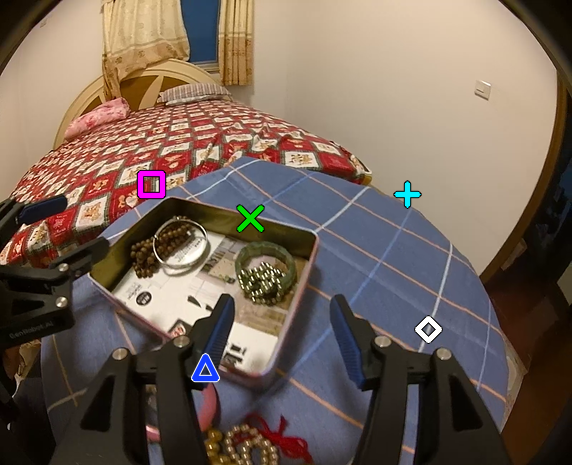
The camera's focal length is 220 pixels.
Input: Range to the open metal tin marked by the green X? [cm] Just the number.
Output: 23.4
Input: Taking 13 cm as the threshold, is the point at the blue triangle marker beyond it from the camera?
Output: No
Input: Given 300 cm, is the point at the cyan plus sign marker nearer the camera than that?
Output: Yes
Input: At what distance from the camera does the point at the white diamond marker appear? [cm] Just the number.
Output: 18.3
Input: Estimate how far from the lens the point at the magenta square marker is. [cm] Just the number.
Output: 37.8
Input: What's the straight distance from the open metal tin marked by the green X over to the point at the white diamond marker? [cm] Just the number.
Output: 23.2
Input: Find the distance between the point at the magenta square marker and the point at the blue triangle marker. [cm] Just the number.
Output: 42.3
